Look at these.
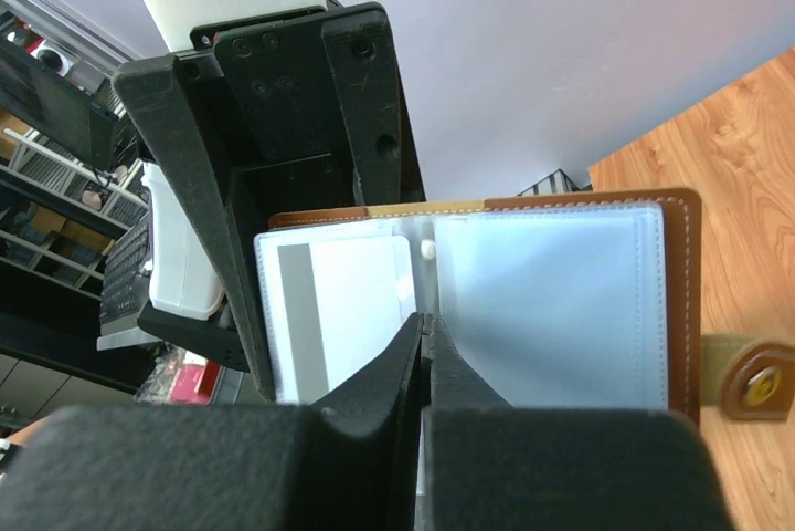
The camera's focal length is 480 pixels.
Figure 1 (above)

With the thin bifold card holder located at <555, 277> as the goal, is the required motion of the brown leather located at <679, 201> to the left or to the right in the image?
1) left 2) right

1) left

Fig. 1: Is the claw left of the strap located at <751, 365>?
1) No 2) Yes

2) Yes

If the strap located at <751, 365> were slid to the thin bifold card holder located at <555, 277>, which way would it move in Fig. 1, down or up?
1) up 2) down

1) up

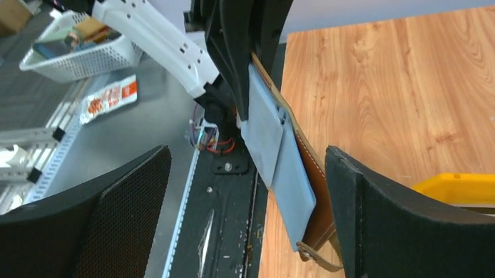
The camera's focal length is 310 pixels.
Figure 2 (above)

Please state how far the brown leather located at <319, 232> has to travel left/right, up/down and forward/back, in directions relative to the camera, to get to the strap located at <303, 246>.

left: 0.009 meters, down: 0.015 meters and forward: 0.013 meters

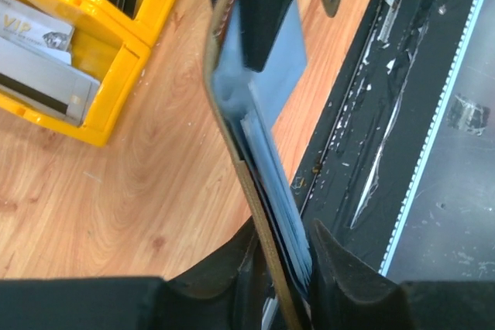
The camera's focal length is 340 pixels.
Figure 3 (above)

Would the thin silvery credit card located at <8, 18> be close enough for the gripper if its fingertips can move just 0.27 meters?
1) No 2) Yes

1) No

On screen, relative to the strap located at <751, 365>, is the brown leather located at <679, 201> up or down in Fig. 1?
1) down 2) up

2) up

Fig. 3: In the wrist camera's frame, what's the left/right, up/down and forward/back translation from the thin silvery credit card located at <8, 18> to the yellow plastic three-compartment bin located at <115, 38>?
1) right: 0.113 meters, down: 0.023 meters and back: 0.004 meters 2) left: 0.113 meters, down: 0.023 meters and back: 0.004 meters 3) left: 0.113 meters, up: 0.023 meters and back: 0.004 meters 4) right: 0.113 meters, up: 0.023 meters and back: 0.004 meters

1) right: 0.113 meters, down: 0.023 meters and back: 0.004 meters

